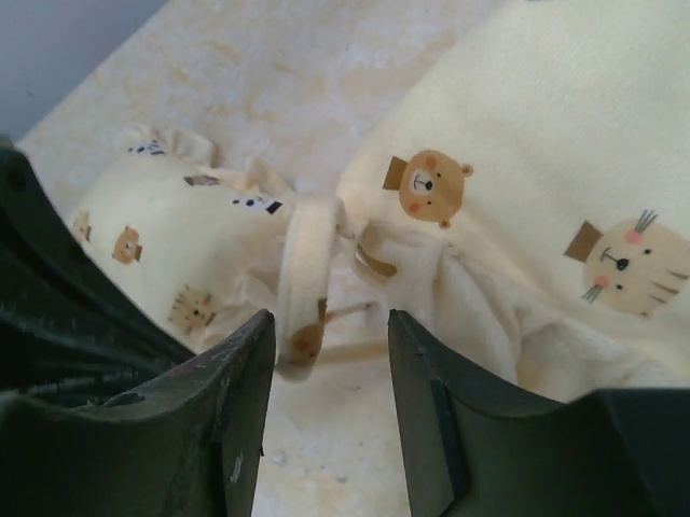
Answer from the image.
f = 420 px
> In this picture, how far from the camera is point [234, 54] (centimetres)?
44.9 cm
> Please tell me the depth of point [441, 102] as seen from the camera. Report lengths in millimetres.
143 mm
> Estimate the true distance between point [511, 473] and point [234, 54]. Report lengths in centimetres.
48.7 cm
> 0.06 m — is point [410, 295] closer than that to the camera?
no
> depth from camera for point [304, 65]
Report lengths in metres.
0.407 m
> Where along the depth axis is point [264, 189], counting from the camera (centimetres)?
33.2 cm
